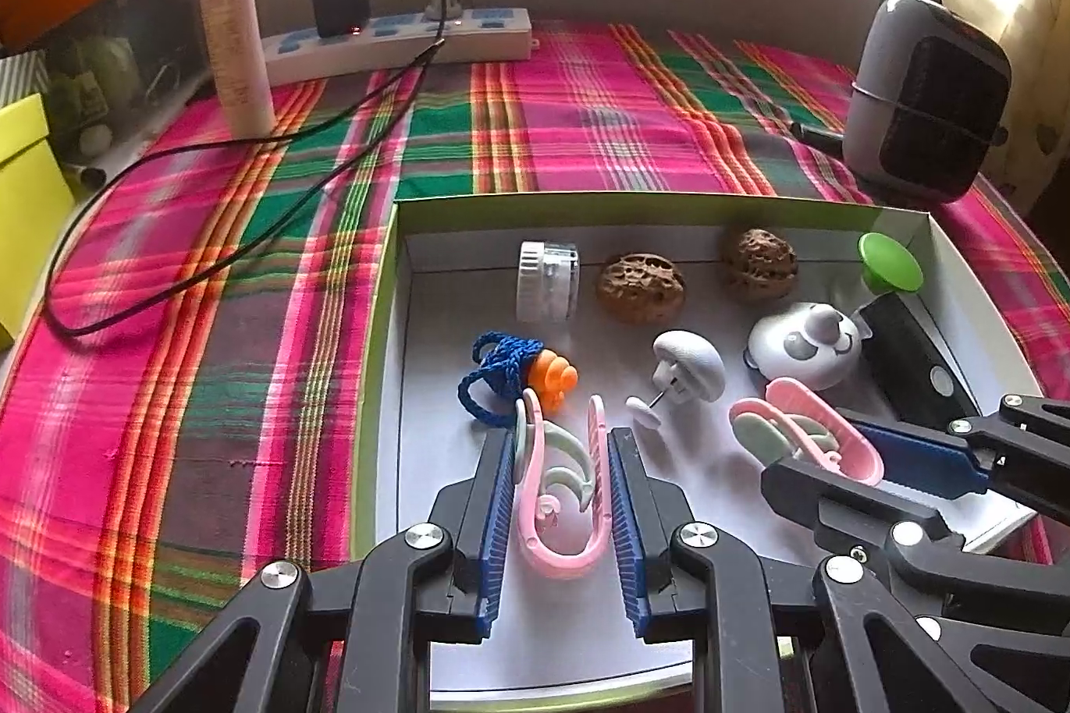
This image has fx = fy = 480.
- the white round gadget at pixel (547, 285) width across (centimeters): 1.9
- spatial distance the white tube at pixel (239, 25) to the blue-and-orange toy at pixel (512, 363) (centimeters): 25.2
